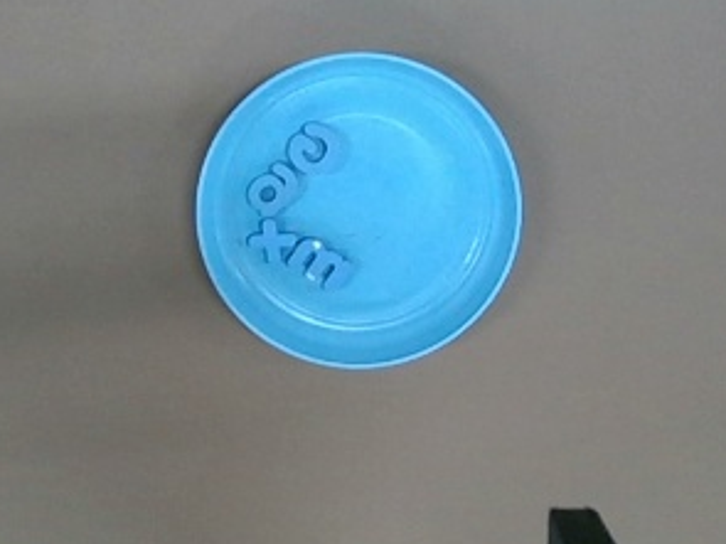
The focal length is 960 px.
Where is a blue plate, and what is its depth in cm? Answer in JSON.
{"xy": [360, 188], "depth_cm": 59.5}
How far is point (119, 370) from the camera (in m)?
0.624
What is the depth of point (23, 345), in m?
0.620
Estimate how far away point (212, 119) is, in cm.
59.0
